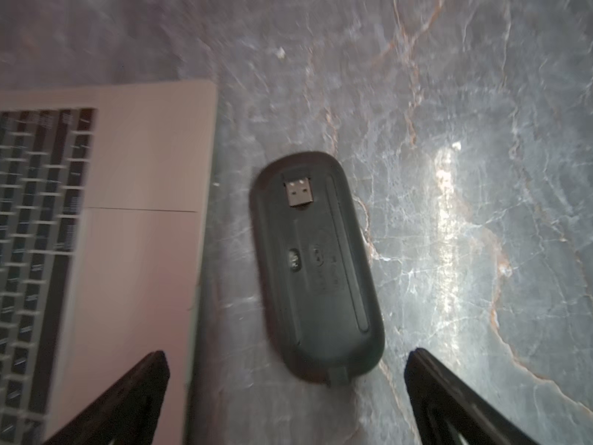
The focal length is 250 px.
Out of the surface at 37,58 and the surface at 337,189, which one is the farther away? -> The surface at 37,58.
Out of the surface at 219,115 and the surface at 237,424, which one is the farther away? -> The surface at 219,115.
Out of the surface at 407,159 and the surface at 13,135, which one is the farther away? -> The surface at 13,135.
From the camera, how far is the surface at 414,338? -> 13.8 cm.
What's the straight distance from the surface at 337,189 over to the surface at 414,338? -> 8.6 cm.
